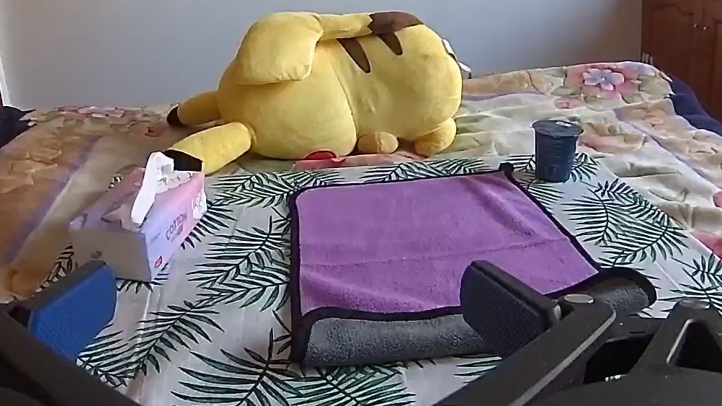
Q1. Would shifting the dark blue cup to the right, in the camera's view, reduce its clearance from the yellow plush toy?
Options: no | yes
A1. no

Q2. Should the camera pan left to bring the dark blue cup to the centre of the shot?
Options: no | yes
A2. no

